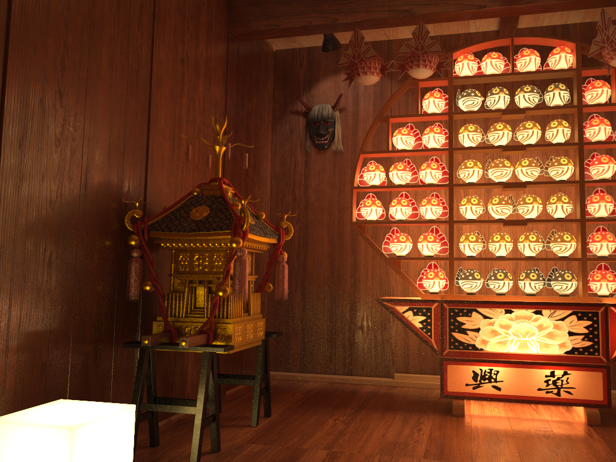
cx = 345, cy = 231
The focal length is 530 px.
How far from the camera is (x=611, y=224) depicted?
3543mm

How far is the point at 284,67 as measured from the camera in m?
4.19

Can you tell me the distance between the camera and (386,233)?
3.88 m

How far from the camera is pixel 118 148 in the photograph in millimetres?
2325

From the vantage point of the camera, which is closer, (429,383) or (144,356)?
(144,356)

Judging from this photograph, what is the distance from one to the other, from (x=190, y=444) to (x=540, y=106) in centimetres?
306

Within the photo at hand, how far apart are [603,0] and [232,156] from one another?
235 cm

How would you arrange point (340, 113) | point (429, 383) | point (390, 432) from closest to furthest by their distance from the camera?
1. point (390, 432)
2. point (429, 383)
3. point (340, 113)

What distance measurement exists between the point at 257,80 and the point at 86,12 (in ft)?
5.91

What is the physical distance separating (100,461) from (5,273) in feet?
2.28

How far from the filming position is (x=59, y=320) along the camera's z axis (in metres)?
1.98

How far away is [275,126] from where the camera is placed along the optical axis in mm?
4155

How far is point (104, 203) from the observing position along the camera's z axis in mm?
2230

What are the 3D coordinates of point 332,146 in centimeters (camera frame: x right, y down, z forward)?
(-9, -64, 400)

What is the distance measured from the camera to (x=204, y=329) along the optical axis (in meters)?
2.26

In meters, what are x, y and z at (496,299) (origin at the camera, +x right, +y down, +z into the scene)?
(0.87, 0.39, 3.07)

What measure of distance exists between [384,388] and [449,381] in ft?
2.42

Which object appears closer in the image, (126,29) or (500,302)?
(126,29)

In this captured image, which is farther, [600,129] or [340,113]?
[340,113]

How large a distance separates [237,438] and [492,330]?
1.46 m

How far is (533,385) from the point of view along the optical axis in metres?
2.86

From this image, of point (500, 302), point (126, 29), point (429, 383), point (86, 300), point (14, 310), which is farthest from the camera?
point (429, 383)

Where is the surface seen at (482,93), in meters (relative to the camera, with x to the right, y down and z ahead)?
(0.98, -0.99, 3.82)
